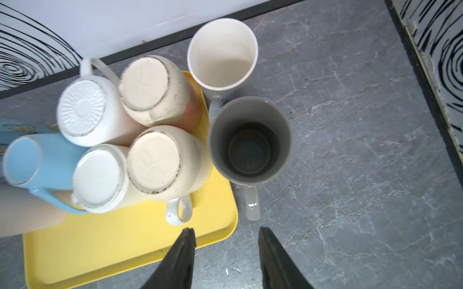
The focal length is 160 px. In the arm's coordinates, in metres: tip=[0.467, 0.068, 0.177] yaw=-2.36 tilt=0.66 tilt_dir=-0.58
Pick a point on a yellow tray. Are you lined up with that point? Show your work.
Yellow tray: pixel (125, 239)
Going straight down, the gripper lands at: (241, 197)
Offset right in the image ≈ -0.195 m
Offset up in the image ≈ -0.067 m
Image right, in the arm's axes = (cos(yaw), sin(yaw)) = (cos(-2.36), sin(-2.36)) = (-0.710, -0.704)
Image up, in the arm's axes = (-sin(yaw), cos(yaw)) = (0.704, -0.710)
Move = offset right × image right + offset up × image up = -0.195 × (-0.710, -0.704) + (-0.067) × (0.704, -0.710) = (0.091, 0.185) m
New position = tip + move = (0.467, 0.068) + (0.091, 0.185) = (0.558, 0.253) m
Length of the move = √(0.091² + 0.185²) = 0.206 m
Lined up (within 0.02 m)? 0.206 ≥ 0.02, so no
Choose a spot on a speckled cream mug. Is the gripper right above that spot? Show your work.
Speckled cream mug: pixel (155, 162)
Going straight down, the gripper lands at: (241, 197)
Offset right in the image ≈ -0.089 m
Offset up in the image ≈ 0.046 m
Image right, in the arm's axes = (cos(yaw), sin(yaw)) = (cos(-2.36), sin(-2.36)) = (-0.710, -0.704)
Image up, in the arm's axes = (-sin(yaw), cos(yaw)) = (0.704, -0.710)
Move = offset right × image right + offset up × image up = -0.089 × (-0.710, -0.704) + 0.046 × (0.704, -0.710) = (0.096, 0.030) m
New position = tip + move = (0.467, 0.068) + (0.096, 0.030) = (0.563, 0.098) m
Length of the move = √(0.096² + 0.030²) = 0.101 m
Lined up (within 0.02 m)? 0.101 ≥ 0.02, so no
